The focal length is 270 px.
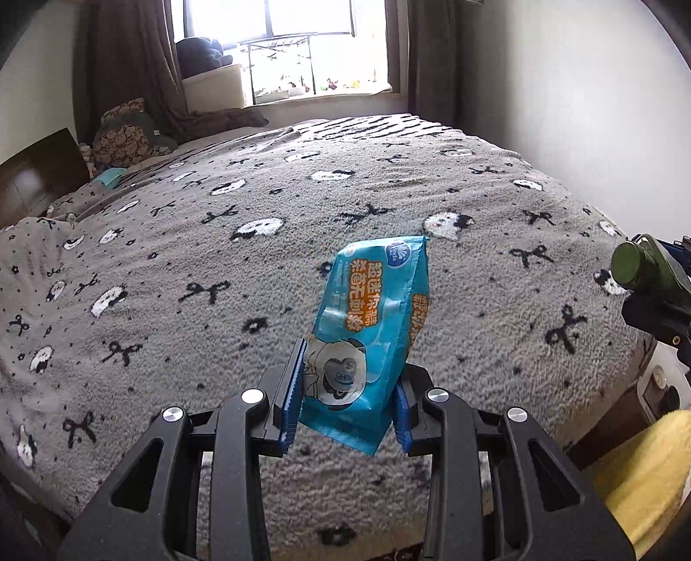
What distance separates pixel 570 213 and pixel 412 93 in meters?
1.43

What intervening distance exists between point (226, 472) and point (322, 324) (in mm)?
71

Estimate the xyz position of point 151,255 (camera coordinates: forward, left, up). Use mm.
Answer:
(415, 372, 46)

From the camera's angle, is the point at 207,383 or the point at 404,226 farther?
the point at 404,226

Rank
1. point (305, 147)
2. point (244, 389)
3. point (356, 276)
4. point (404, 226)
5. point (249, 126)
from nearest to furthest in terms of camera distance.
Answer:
point (356, 276) < point (244, 389) < point (404, 226) < point (305, 147) < point (249, 126)

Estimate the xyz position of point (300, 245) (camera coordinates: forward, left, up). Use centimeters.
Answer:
(38.7, 6.6, 5.1)

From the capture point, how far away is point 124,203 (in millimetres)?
650

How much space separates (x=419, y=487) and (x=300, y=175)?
609 mm

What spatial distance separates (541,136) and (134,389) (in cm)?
182.2

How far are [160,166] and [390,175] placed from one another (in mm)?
1095

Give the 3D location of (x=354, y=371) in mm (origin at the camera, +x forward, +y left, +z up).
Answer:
(94, -3, -33)

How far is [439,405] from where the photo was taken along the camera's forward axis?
7.2 centimetres

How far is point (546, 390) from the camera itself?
0.625 ft

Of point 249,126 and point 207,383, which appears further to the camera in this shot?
point 249,126

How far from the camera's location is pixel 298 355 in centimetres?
10.1

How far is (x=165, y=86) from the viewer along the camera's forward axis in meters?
0.94

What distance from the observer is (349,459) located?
0.577 feet

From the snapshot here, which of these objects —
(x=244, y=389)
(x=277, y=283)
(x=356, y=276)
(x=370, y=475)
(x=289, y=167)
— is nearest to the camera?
(x=356, y=276)

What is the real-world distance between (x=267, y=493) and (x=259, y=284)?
246 mm

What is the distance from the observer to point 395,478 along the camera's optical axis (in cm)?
16.2

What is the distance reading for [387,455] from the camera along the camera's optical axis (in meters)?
0.18

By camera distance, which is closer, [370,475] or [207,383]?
[370,475]

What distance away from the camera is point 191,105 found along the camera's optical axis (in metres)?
1.16
